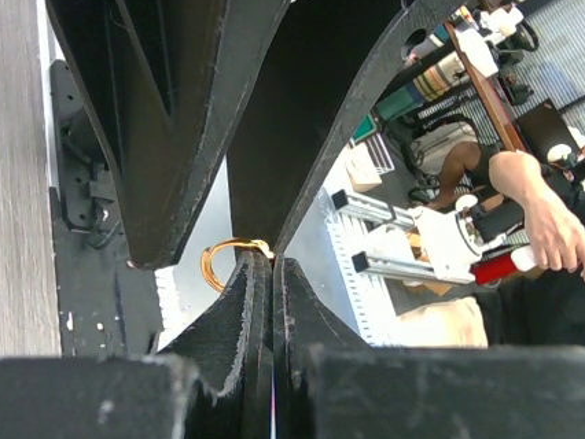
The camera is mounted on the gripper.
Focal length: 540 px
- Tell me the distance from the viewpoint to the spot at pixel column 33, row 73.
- 54 cm.
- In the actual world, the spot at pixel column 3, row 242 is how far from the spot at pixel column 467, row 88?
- 381 cm.
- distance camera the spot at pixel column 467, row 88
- 381 cm.
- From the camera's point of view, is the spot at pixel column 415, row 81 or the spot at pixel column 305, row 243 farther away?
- The spot at pixel column 415, row 81.
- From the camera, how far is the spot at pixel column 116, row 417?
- 3 cm.
